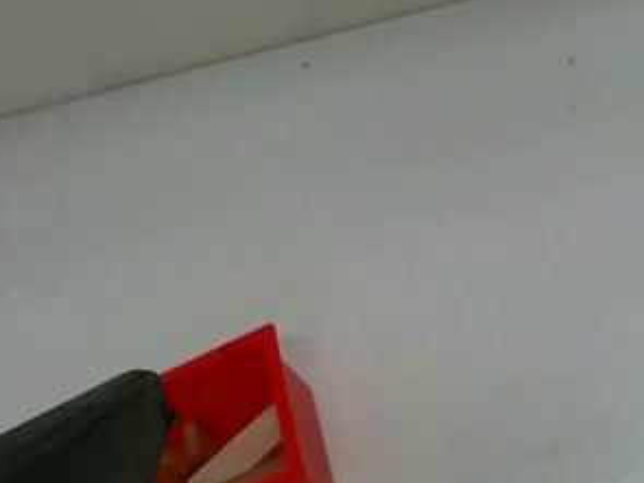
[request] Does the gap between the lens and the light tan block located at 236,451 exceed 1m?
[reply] Nope.
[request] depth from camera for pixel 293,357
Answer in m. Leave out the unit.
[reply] 0.666
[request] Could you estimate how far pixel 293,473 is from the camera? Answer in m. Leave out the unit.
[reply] 0.521
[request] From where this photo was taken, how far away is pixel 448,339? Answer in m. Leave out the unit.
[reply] 0.614
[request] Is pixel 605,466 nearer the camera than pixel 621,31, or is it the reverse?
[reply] pixel 605,466
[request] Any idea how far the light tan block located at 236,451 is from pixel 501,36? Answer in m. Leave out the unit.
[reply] 0.435
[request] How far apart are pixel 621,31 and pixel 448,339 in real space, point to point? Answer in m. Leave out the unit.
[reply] 0.319
